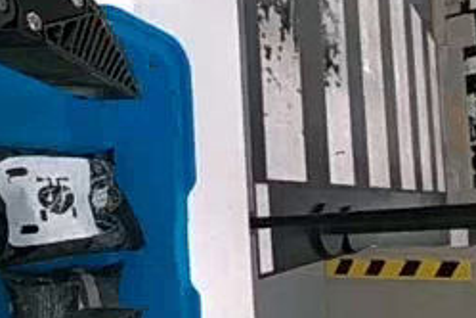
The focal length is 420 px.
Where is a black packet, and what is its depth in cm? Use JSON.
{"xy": [46, 200], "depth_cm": 26.0}
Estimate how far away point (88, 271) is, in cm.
28.7
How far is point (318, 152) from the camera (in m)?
2.46
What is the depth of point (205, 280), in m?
0.45
